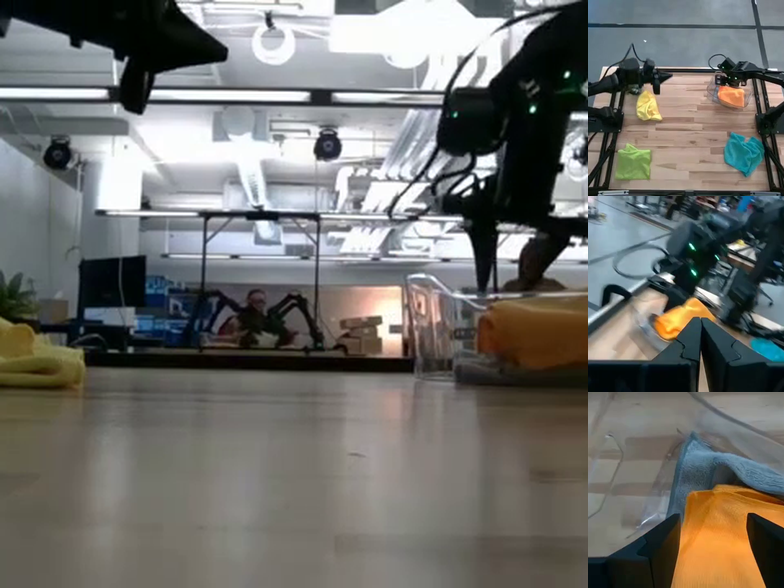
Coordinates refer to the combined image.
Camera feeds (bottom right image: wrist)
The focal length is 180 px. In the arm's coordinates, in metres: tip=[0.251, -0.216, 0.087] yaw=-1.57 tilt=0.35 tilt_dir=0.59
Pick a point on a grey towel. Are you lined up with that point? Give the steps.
Grey towel: pixel (760, 478)
Where the gripper would land: (722, 506)
Error right in the picture ≈ 0.035 m
Error up in the picture ≈ 0.026 m
Picture right, in the arm's axes = (cos(yaw), sin(yaw)) = (cos(-1.57), sin(-1.57)) = (0.001, -1.000)
Picture up, in the arm's axes = (-sin(yaw), cos(yaw)) = (1.000, 0.001)
Move = error right × picture right + error up × picture up = 0.035 × (0.001, -1.000) + 0.026 × (1.000, 0.001) = (0.026, -0.035) m
New position = tip + move = (0.251, -0.216) + (0.026, -0.035) = (0.277, -0.251) m
Distance to move = √(0.026² + (-0.035)²) = 0.044 m
Lined up (within 0.02 m)? 0.044 ≥ 0.02, so no
